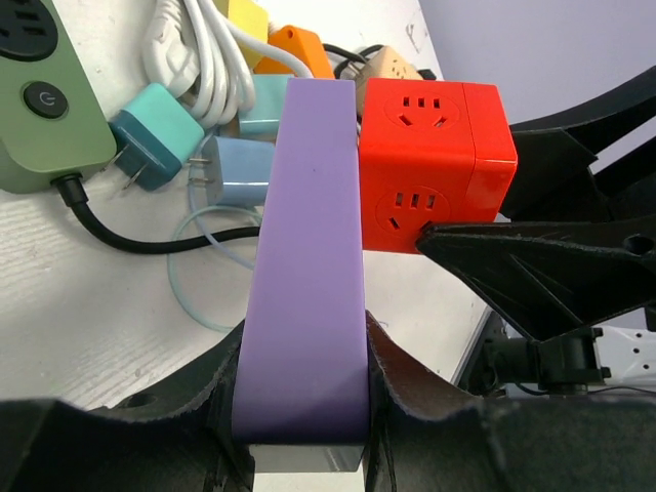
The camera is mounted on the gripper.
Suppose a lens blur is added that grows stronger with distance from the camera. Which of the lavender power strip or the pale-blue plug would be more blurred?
the pale-blue plug
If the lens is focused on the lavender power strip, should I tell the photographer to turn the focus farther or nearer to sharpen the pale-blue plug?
farther
